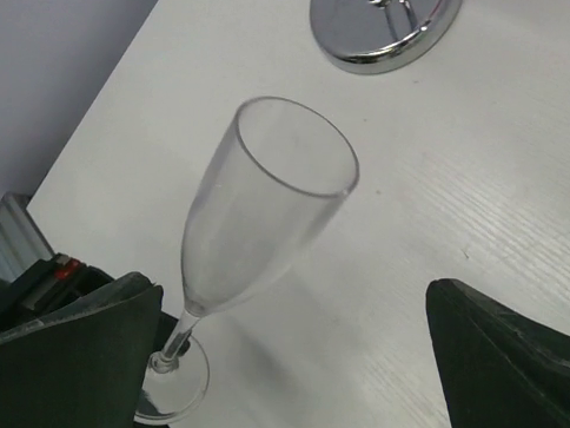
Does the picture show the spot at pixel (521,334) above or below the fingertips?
below

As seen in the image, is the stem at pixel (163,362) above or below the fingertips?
below

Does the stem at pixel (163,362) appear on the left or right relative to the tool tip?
left

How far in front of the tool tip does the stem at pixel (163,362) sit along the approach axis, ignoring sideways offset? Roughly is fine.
0.06 meters

